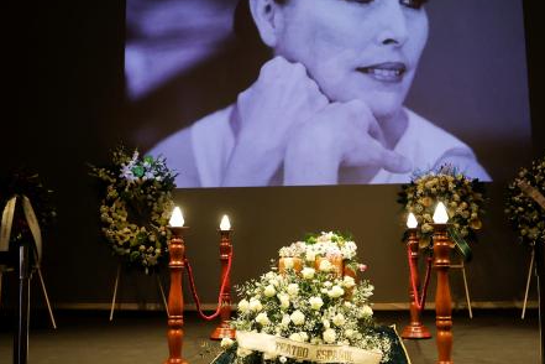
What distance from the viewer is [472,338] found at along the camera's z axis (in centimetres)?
634

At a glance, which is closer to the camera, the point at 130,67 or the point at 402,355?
the point at 402,355

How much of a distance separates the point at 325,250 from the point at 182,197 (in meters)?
3.46

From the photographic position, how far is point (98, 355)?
18.8ft

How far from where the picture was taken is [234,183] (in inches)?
340

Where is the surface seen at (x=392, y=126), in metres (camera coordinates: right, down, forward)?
(1.51, -0.69, 8.35)

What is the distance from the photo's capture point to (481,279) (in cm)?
844

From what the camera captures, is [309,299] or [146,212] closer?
[309,299]

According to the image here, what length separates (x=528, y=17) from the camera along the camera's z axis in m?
8.65

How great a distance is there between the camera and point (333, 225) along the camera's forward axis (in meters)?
8.52

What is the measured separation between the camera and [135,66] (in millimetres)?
8927

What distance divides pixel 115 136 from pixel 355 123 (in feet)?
10.6

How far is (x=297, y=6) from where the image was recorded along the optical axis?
28.4ft

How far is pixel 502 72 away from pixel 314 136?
8.38 feet

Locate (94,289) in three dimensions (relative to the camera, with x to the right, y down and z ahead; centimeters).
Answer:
(-233, 139, 900)

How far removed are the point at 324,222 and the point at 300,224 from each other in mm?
301

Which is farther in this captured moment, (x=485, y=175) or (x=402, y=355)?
(x=485, y=175)

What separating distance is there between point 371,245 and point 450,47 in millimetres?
2732

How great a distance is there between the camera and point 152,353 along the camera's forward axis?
578 cm

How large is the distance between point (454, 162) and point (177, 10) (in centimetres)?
414

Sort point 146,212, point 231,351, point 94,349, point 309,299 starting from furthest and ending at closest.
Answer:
point 146,212 > point 94,349 > point 231,351 > point 309,299

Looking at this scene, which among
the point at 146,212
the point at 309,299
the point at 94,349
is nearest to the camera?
the point at 309,299

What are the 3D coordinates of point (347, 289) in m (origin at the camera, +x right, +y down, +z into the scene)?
(0.50, 0.70, 4.43)
